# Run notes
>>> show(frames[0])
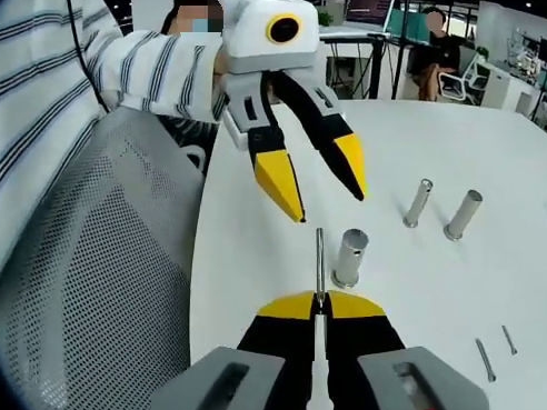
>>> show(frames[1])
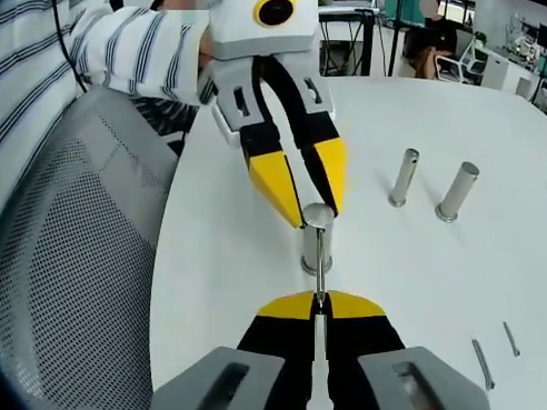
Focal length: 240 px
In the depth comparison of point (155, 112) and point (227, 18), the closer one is point (227, 18).
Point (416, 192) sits 22.2 cm from the camera.
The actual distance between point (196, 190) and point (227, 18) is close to 19.0 cm.
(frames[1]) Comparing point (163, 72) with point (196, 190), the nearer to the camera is point (163, 72).
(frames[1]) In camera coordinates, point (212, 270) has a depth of 19.3 cm.
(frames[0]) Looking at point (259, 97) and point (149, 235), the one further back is point (149, 235).
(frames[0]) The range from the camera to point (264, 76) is 17.7 cm.
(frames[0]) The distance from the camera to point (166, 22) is 57.5 cm.
